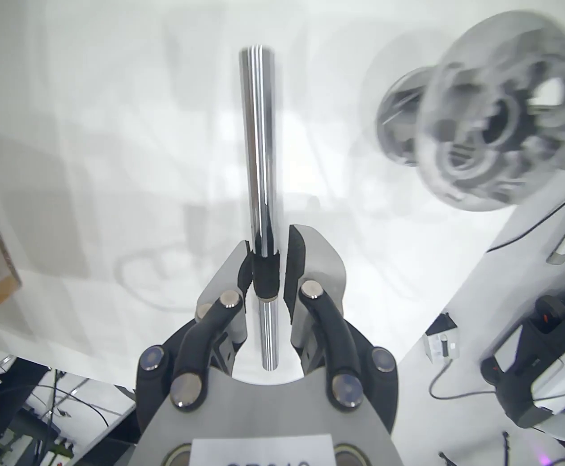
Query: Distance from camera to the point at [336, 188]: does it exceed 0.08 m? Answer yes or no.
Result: Yes.
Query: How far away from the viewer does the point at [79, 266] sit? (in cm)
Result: It's about 16.6 cm away.
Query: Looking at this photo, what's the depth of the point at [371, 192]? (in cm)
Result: About 12.6 cm.
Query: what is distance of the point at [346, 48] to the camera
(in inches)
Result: Estimated at 3.7 in.
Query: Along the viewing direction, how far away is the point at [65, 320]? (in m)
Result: Maybe 0.200 m.
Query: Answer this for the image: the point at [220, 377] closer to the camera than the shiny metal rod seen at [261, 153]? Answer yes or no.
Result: Yes.
